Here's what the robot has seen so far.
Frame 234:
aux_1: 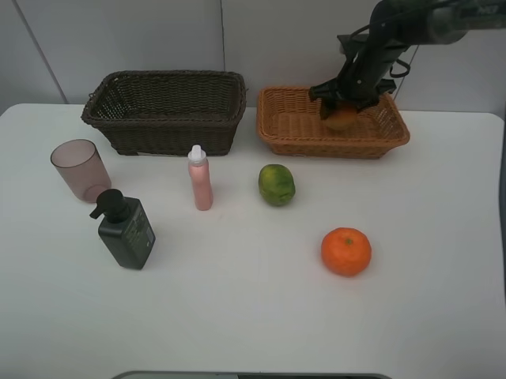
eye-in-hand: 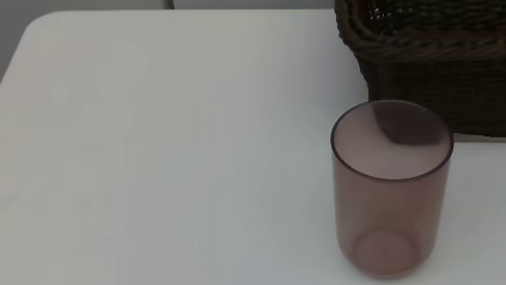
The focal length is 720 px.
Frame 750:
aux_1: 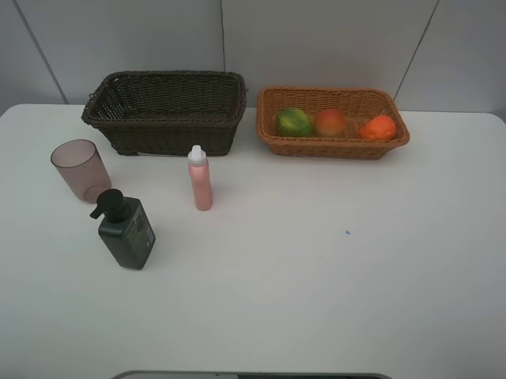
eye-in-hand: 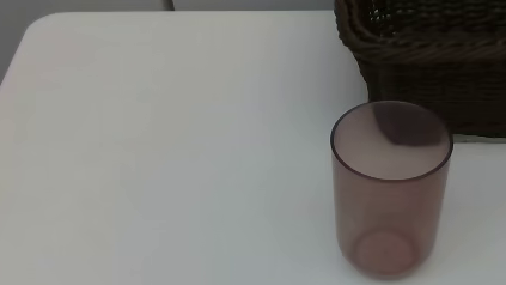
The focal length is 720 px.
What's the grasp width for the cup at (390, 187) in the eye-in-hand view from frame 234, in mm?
63
